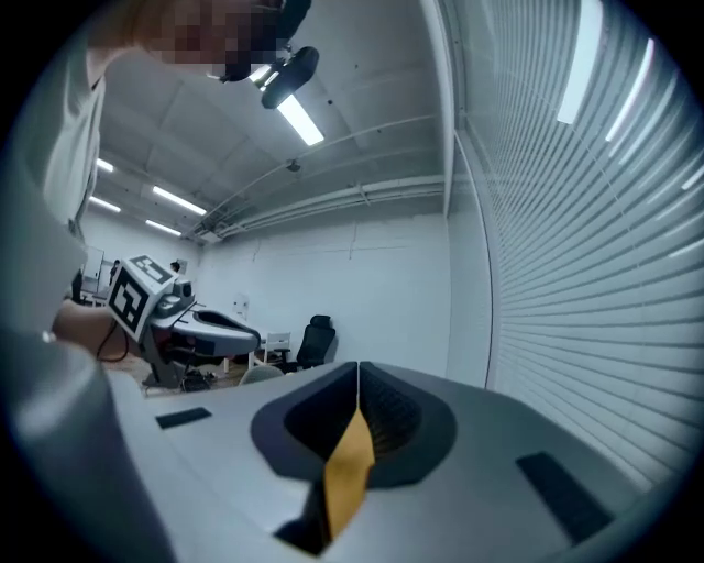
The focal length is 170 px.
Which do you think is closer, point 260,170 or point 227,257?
point 260,170

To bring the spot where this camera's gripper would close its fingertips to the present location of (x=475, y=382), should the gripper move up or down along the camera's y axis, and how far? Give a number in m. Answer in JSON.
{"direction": "down", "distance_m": 0.422}

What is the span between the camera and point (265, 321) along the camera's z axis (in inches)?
113.09

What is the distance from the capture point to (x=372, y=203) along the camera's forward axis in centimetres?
256.7

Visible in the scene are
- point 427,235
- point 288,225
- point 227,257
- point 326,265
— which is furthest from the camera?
point 227,257

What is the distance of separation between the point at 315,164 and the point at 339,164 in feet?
1.660

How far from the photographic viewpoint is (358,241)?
2486 mm

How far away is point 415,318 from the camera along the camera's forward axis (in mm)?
1846

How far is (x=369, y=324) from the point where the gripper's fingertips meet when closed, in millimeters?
2068

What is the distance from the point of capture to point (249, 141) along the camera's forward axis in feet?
6.782

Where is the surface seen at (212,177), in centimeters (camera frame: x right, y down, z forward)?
(-319.3, -231.0, 272.8)

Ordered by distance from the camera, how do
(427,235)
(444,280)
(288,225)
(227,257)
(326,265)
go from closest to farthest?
(444,280), (427,235), (326,265), (288,225), (227,257)

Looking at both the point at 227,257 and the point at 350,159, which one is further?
the point at 227,257

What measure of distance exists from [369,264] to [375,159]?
1629 millimetres

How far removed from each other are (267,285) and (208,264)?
12.037ft

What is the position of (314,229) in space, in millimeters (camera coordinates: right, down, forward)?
(-728, -920, 2930)

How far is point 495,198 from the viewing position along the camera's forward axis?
47.9cm

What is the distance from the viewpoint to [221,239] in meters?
4.151

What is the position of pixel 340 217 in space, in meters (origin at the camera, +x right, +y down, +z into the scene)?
(-0.230, -1.074, 2.755)

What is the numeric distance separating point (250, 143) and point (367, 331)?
361.1 cm

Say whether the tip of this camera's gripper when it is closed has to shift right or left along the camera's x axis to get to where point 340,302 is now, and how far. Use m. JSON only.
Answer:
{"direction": "left", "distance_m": 0.184}

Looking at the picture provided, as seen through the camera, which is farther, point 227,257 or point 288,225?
point 227,257

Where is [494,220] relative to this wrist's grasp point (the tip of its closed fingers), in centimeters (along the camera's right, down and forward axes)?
(55.3, -28.2, 40.4)

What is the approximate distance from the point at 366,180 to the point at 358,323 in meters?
2.187

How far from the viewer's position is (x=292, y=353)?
247.2 cm

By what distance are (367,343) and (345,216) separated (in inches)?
80.39

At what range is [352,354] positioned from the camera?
6.854 feet
